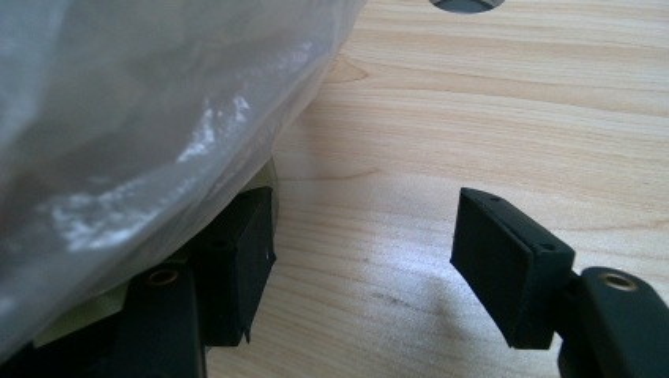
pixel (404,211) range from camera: 142 millimetres.
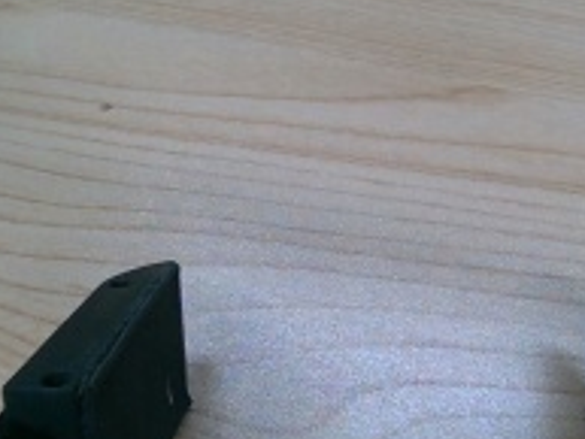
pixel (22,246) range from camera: 127 millimetres.
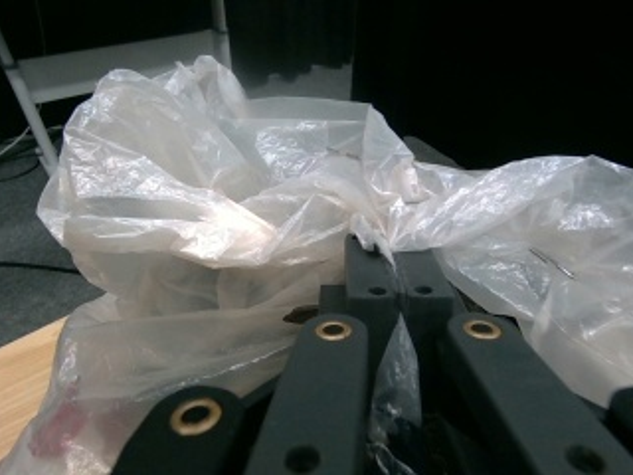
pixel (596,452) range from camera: 46 millimetres.
